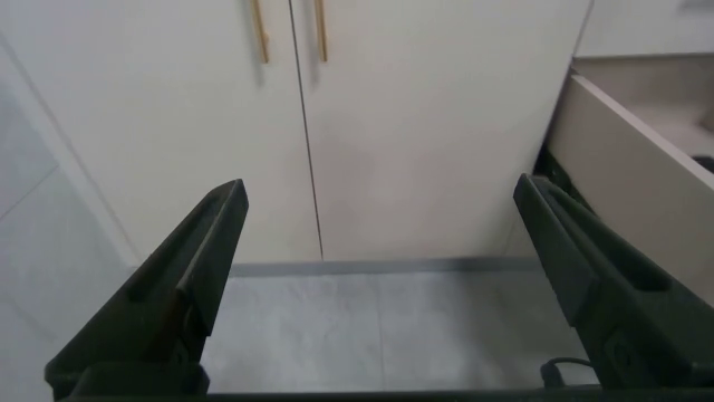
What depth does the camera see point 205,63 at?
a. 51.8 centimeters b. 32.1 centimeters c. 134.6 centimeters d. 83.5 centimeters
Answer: a
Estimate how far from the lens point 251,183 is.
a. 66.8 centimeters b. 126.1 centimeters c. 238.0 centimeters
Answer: a
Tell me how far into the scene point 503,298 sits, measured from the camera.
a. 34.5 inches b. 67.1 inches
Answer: a
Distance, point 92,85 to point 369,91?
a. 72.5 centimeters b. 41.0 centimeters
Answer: b
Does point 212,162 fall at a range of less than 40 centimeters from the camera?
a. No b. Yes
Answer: a
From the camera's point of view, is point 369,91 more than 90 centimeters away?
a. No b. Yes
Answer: a
